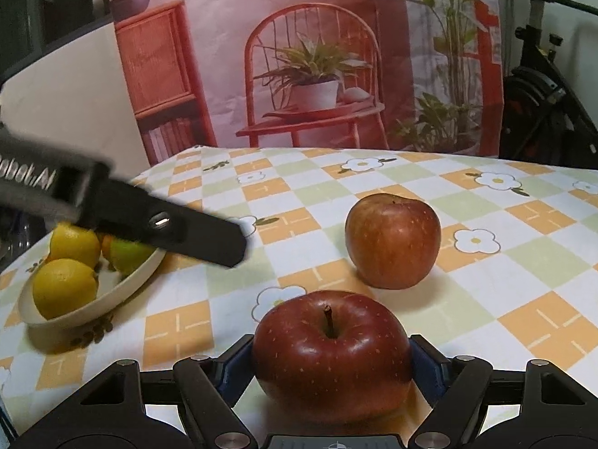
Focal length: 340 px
Do you know how wide the dark red apple at (332, 356) is? Answer in millimeters. 58 mm
